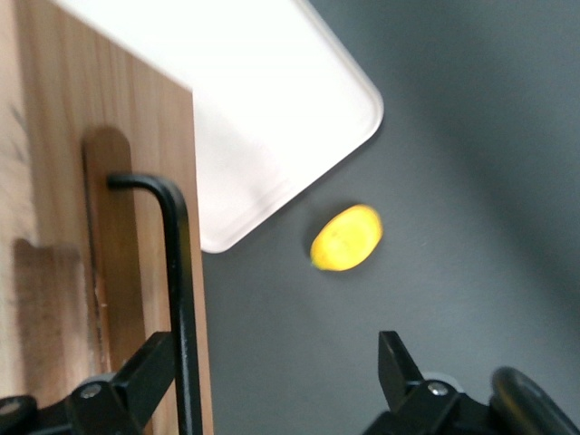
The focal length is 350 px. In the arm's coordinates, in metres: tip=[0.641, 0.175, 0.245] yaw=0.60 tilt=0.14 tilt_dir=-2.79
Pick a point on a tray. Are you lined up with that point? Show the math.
Tray: at (263, 118)
Where the gripper would land: (315, 246)
Error right in the picture ≈ -0.060 m
Error up in the picture ≈ 0.144 m
Picture right, in the arm's axes = (cos(yaw), sin(yaw)) = (cos(0.60), sin(0.60)) = (0.825, 0.565)
Picture up, in the arm's axes = (-sin(yaw), cos(yaw)) = (-0.565, 0.825)
Move = error right * picture right + error up * picture up = -0.060 * (0.825, 0.565) + 0.144 * (-0.565, 0.825) = (-0.131, 0.085) m
Goal = tip + move = (0.641, 0.175) + (-0.131, 0.085) = (0.510, 0.260) m
Length of the move = sqrt((-0.131)^2 + 0.085^2) = 0.156 m
Lined up (within 0.02 m)? 0.156 >= 0.02, so no
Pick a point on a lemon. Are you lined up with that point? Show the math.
Lemon: at (345, 236)
Where the gripper would land: (315, 246)
Error right in the picture ≈ 0.033 m
Error up in the picture ≈ 0.011 m
Picture right, in the arm's axes = (cos(yaw), sin(yaw)) = (cos(0.60), sin(0.60)) = (0.825, 0.565)
Picture up, in the arm's axes = (-sin(yaw), cos(yaw)) = (-0.565, 0.825)
Move = error right * picture right + error up * picture up = 0.033 * (0.825, 0.565) + 0.011 * (-0.565, 0.825) = (0.021, 0.028) m
Goal = tip + move = (0.641, 0.175) + (0.021, 0.028) = (0.662, 0.203) m
Length of the move = sqrt(0.021^2 + 0.028^2) = 0.035 m
Lined up (within 0.02 m)? 0.035 >= 0.02, so no
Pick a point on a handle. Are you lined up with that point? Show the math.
Handle: at (177, 299)
Where the gripper would land: (315, 246)
Error right in the picture ≈ -0.042 m
Error up in the picture ≈ 0.017 m, after correcting for the viewing angle (in raw pixels, the point is below the landing spot)
Picture right, in the arm's axes = (cos(yaw), sin(yaw)) = (cos(0.60), sin(0.60)) = (0.825, 0.565)
Picture up, in the arm's axes = (-sin(yaw), cos(yaw)) = (-0.565, 0.825)
Move = error right * picture right + error up * picture up = -0.042 * (0.825, 0.565) + 0.017 * (-0.565, 0.825) = (-0.044, -0.010) m
Goal = tip + move = (0.641, 0.175) + (-0.044, -0.010) = (0.597, 0.165) m
Length of the move = sqrt((-0.044)^2 + (-0.010)^2) = 0.045 m
Lined up (within 0.02 m)? 0.045 >= 0.02, so no
